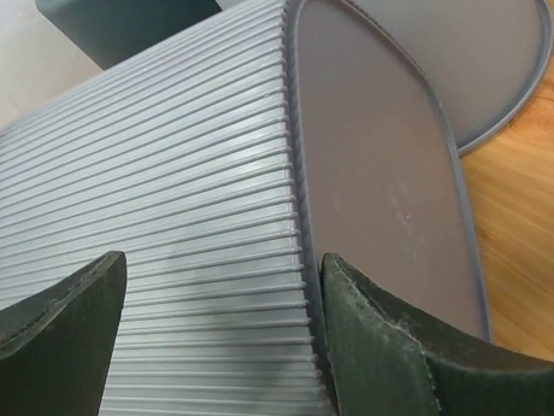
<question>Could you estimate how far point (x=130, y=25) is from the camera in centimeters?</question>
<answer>40.1 centimeters</answer>
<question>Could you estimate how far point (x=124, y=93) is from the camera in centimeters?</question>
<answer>19.4 centimeters</answer>
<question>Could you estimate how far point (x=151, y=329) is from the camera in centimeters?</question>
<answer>16.7 centimeters</answer>
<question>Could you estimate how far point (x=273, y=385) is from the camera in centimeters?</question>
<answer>14.7 centimeters</answer>
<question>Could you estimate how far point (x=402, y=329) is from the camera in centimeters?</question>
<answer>8.7 centimeters</answer>
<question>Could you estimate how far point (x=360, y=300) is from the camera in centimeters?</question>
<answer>10.4 centimeters</answer>
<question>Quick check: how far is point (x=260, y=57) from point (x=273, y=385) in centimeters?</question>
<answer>10.7 centimeters</answer>
